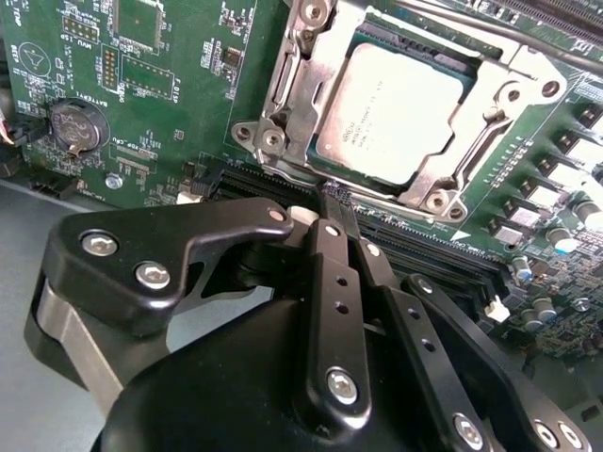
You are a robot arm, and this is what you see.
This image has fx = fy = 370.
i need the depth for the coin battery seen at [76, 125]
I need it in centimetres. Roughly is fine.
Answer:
About 15 cm.
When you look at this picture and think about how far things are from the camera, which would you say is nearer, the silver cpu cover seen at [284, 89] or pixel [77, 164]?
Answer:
The silver cpu cover seen at [284, 89].
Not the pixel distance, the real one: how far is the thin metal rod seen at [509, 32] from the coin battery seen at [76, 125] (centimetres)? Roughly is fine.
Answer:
About 16 cm.
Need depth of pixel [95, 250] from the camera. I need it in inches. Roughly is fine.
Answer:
About 3 in.
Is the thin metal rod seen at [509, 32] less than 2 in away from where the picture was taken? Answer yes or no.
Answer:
No.
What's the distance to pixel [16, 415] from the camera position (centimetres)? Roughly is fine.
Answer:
About 11 cm.
